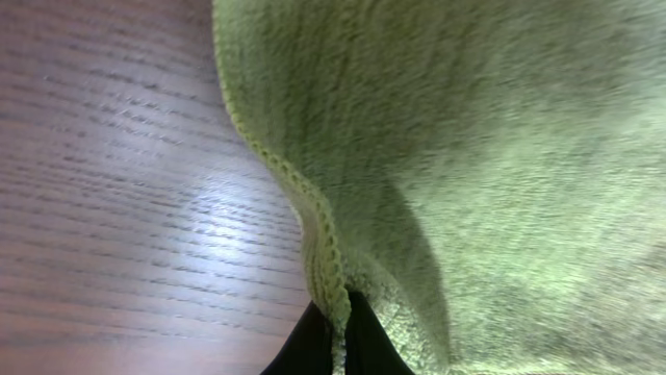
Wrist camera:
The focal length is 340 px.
the lime-green cloth at pixel (x=450, y=121) approach-axis distance ahead of gripper: 3 centimetres
offset from gripper axis to the lime-green cloth at pixel (x=450, y=121): 3 centimetres to the right; 5 centimetres up
